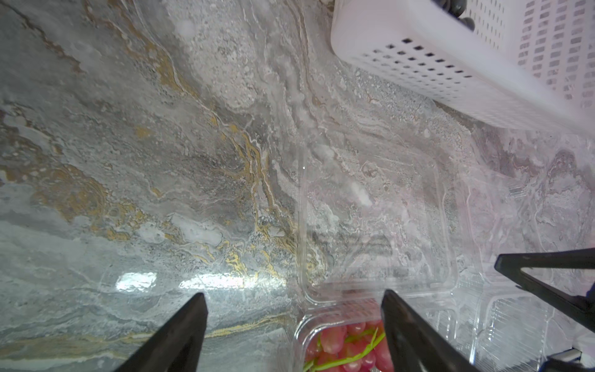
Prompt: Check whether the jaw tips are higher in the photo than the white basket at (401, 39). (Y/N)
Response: N.

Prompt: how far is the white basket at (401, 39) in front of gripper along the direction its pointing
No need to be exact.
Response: 9 centimetres.

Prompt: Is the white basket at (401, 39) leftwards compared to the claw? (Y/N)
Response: N.

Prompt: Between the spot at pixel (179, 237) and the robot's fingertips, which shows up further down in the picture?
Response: The robot's fingertips.

